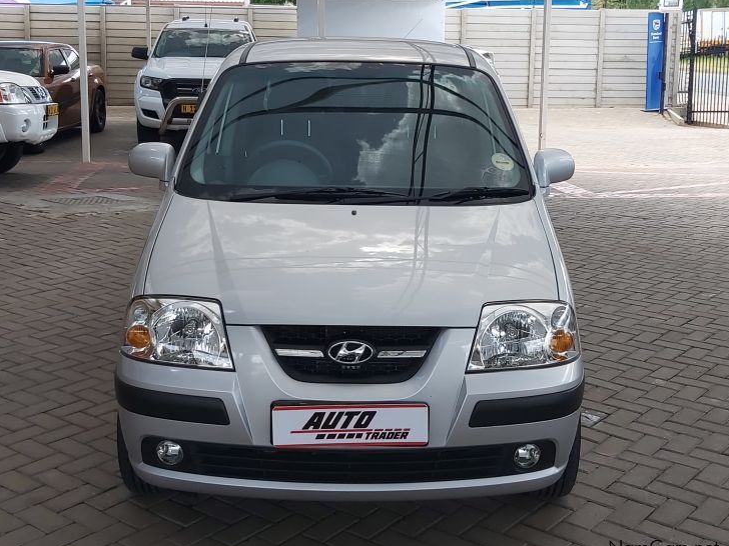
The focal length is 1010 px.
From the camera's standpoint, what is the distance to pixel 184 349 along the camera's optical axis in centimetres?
321

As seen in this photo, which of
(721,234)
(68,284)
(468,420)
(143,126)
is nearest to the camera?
(468,420)

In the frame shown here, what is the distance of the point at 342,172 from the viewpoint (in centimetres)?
412

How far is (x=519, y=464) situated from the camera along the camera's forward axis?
3.26m

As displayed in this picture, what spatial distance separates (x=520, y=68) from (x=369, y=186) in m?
22.2

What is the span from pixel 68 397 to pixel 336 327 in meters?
2.19

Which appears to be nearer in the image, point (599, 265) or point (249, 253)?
point (249, 253)

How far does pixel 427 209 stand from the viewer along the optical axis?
383 cm

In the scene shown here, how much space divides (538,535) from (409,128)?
1.78 meters

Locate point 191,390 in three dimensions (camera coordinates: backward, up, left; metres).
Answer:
(-3.11, -0.36, 0.53)

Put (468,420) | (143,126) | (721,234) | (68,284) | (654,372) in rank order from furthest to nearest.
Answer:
1. (143,126)
2. (721,234)
3. (68,284)
4. (654,372)
5. (468,420)

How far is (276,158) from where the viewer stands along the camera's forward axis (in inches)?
165

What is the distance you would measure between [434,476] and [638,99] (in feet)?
78.4

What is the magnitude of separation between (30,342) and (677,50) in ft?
71.9

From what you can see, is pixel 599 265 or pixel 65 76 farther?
pixel 65 76

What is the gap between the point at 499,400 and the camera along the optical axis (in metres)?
3.11

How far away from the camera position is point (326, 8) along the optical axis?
71.6 feet

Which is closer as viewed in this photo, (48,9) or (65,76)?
(65,76)

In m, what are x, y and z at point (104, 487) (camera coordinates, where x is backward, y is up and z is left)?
(-3.84, -0.81, 0.98)

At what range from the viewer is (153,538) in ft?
11.3

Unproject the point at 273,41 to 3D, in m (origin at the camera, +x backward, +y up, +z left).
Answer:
(-5.09, 1.17, 0.46)

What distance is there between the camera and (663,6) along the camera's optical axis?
2448cm

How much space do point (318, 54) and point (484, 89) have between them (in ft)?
2.52
